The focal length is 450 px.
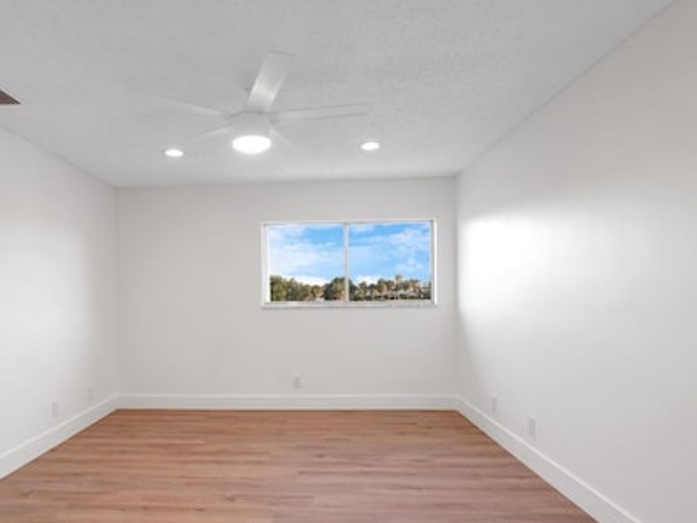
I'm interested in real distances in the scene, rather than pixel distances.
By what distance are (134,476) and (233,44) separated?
2734 mm

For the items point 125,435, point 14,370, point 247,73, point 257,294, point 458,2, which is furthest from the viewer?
point 257,294

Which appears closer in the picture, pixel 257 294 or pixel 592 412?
pixel 592 412

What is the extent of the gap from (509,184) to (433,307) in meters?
1.64

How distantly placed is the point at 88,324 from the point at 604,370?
4121mm

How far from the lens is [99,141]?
330 centimetres

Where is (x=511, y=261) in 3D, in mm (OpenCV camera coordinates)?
(1209, 20, 3729)

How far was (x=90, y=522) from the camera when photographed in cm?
218

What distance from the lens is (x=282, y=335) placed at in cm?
480

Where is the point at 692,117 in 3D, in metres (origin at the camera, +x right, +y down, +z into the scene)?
(1.34, -0.56, 2.11)

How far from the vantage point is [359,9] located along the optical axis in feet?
6.58

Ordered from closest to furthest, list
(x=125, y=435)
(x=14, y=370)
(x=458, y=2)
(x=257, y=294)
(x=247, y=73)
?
(x=458, y=2) < (x=247, y=73) < (x=14, y=370) < (x=125, y=435) < (x=257, y=294)

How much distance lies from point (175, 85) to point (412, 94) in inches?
54.6

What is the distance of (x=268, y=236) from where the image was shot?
4994 mm

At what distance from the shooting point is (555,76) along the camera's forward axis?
282cm

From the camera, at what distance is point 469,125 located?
353 cm

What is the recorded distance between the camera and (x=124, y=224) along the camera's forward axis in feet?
15.5

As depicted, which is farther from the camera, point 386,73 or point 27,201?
point 27,201

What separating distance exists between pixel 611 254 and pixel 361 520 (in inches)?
75.3

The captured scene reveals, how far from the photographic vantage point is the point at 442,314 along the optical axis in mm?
4955

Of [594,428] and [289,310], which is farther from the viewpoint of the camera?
[289,310]

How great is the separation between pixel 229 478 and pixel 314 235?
2.87 meters

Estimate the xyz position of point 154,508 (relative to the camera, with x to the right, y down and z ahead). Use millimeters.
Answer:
(-1138, 1440, 2387)
